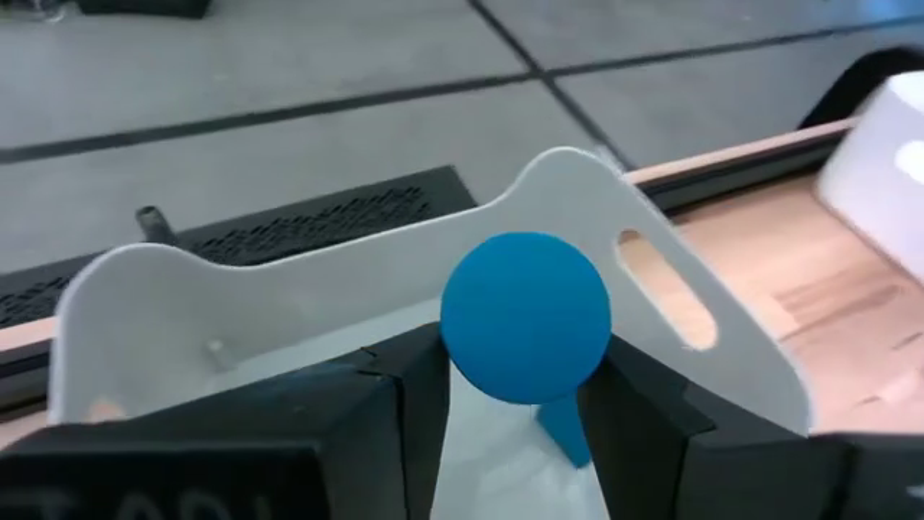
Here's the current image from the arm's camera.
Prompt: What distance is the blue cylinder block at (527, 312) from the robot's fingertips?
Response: approximately 2.9 cm

